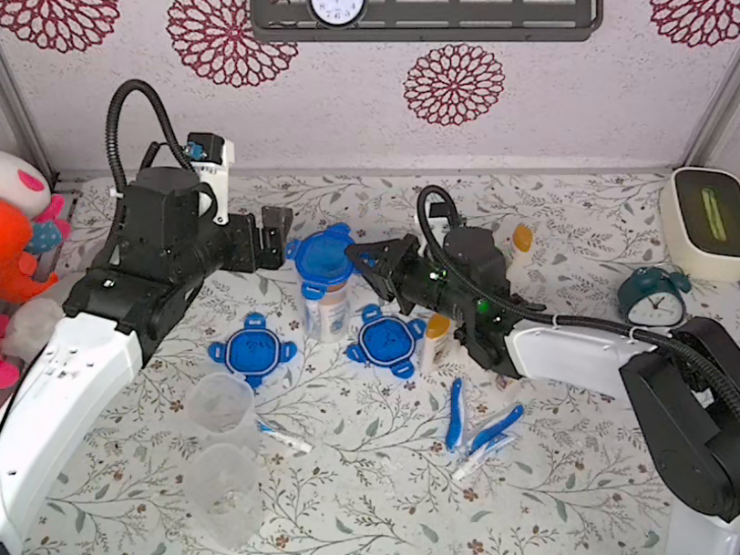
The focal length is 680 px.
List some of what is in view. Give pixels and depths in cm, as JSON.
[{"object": "teal alarm clock", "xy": [653, 297], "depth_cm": 99.4}, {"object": "left blue container lid", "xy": [255, 352], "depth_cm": 101.2}, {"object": "lower middle blue lid", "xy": [389, 342], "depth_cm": 102.0}]
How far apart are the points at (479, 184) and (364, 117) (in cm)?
24.3
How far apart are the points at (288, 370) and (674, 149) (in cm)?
82.6
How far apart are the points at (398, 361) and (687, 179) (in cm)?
58.8
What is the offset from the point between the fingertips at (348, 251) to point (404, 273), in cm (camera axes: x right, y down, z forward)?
6.6, 2.6, -7.9
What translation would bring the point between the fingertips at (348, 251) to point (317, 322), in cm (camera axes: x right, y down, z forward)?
-4.3, 10.3, 6.9
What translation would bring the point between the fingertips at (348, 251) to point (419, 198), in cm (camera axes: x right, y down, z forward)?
8.1, -6.4, -11.3
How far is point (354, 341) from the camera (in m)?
1.017
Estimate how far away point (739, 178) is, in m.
1.137
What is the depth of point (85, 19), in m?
1.040
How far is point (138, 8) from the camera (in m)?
1.027
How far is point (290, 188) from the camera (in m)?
1.225
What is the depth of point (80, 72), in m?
1.114
